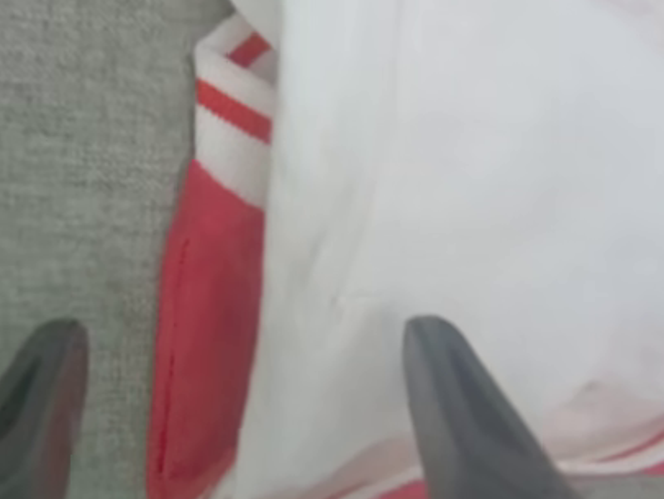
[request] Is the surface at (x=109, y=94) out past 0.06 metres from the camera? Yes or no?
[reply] Yes
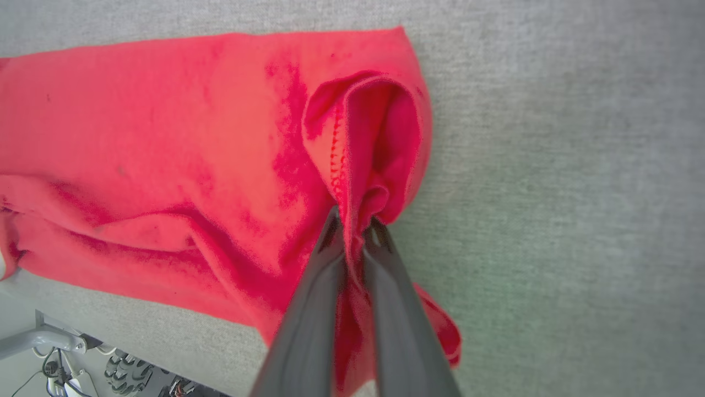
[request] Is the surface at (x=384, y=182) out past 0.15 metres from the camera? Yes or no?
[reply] No
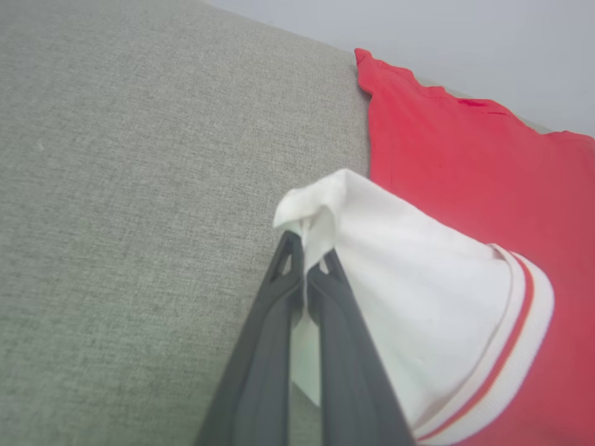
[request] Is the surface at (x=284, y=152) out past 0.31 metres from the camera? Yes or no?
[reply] No
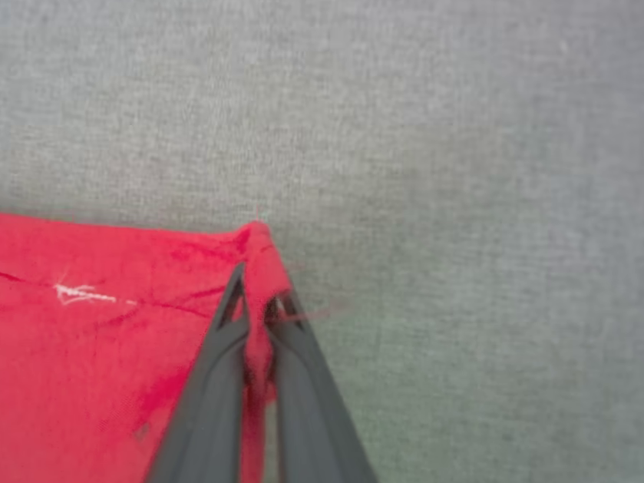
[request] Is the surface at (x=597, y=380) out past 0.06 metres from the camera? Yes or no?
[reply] Yes
